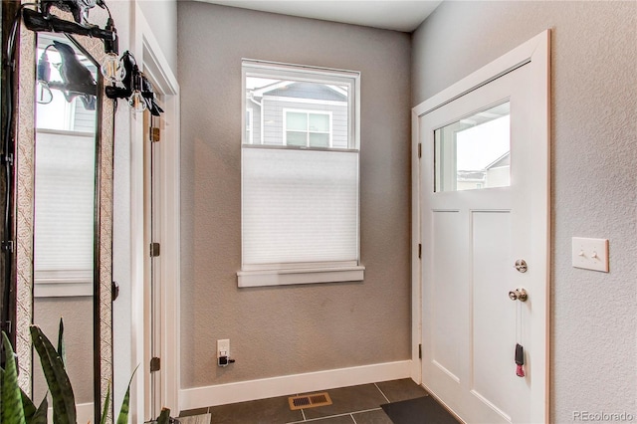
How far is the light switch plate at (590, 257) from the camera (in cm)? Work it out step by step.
Endpoints: (571, 255), (609, 255)
Real size ≈ 14.3 cm
Apparent size = 609 - 571 = 38 px
Focal length ≈ 310 px
Distance = focal length · real size / apparent size = 310 · 14.3 / 38 = 116.7 cm
